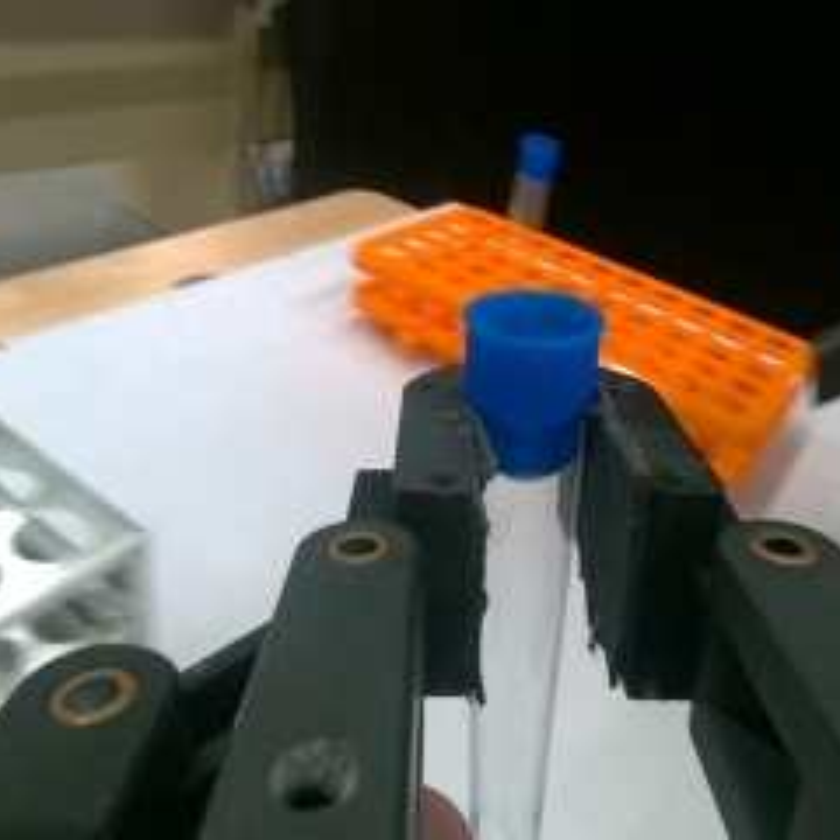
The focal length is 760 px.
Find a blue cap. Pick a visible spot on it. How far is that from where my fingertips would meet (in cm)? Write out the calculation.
Where the fingertips would meet: at (511, 433), depth ≈ 11.2 cm
Blue cap: at (530, 407), depth ≈ 9.6 cm
Forward = object depth − fingertip depth = 9.6 − 11.2 = -1.6 cm
Right of the fingertips ≈ 0.1 cm
Down from the fingertips ≈ -0.4 cm
Distance = √(forward² + right² + down²) = √((-1.6)² + 0.1² + (-0.4)²) = 1.7 cm
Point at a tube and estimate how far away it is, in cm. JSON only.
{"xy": [533, 344], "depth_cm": 9.2}
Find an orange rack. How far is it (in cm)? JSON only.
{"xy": [726, 365], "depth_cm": 38.0}
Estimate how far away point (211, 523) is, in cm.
30.4
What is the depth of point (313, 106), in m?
1.44
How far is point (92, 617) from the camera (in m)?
0.20
